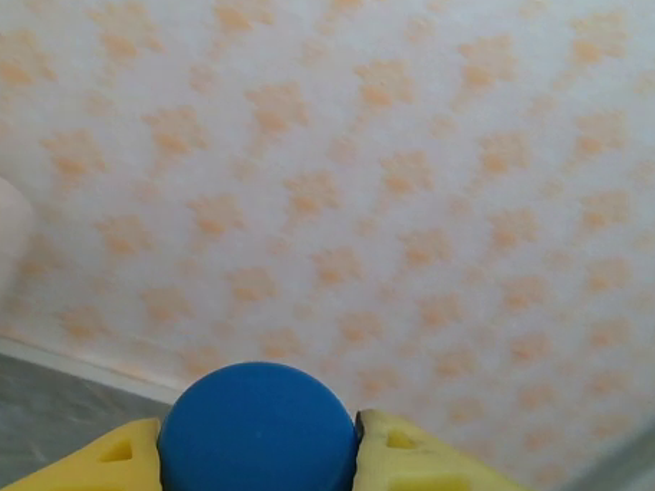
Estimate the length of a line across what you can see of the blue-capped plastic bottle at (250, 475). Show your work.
Actual size ~ 2.6 cm
Opposite edges: (161, 475), (352, 475)
Apparent size = 352 - 161 = 191 px
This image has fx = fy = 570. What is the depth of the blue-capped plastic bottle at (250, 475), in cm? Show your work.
Distance = focal length * actual size / apparent size = 570 * 2.6 / 191 = 7.8 cm
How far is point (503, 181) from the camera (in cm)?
55.9
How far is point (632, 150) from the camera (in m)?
0.55
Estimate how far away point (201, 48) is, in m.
0.47
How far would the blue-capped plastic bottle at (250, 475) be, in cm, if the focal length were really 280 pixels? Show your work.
Distance = focal length * actual size / apparent size = 280 * 2.6 / 191 = 3.8 cm
